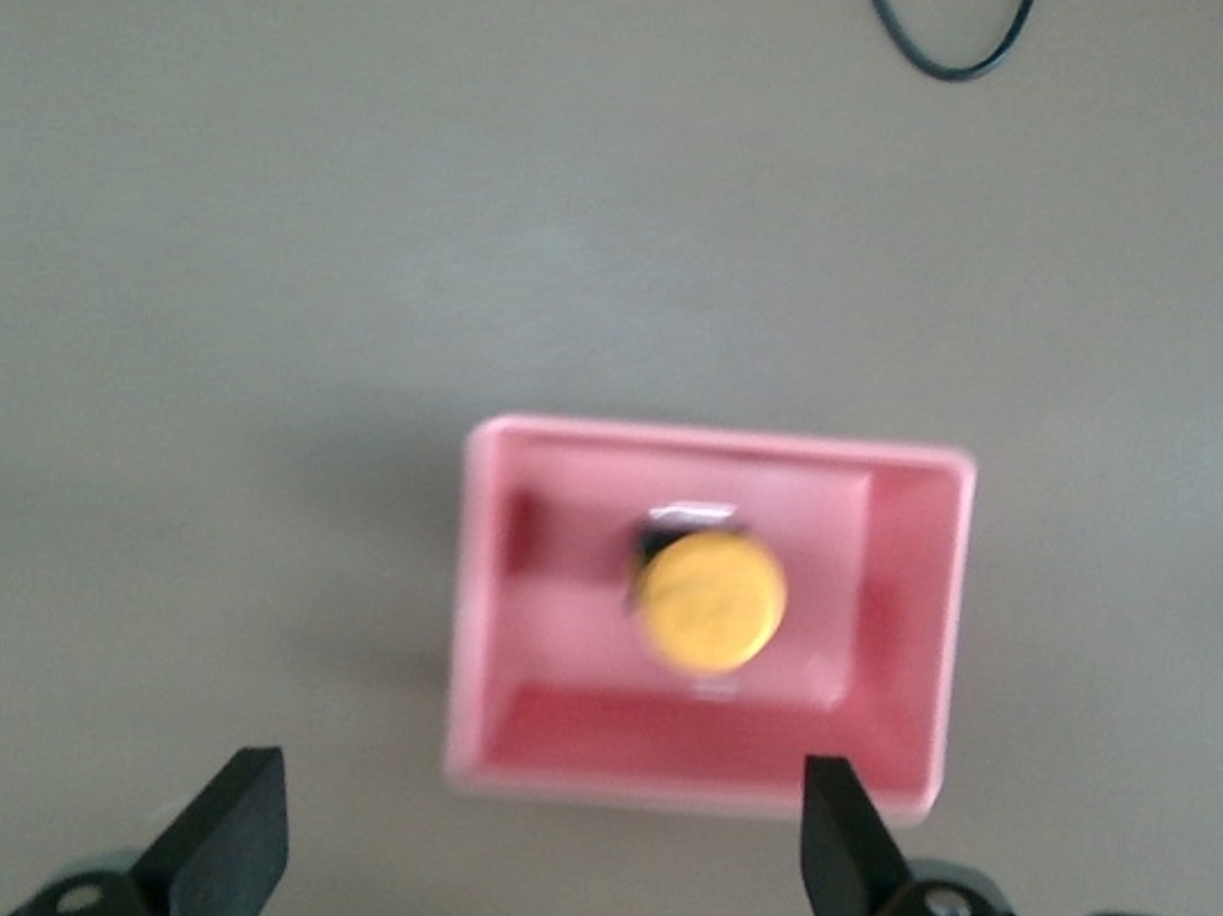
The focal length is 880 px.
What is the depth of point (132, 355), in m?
0.316
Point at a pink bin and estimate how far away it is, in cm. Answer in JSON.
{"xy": [562, 751], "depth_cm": 27.7}
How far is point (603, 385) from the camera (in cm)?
31.9
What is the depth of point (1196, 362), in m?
0.321
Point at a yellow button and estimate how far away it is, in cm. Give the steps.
Location: (712, 605)
Edge pixels: (658, 653), (764, 546)
Apparent span = sqrt((764 - 658)^2 + (653 - 546)^2) = 151 px
Physical span ≈ 4.1 cm
Distance = focal length * physical span / apparent span = 880 * 4.1 / 151 = 23.9 cm
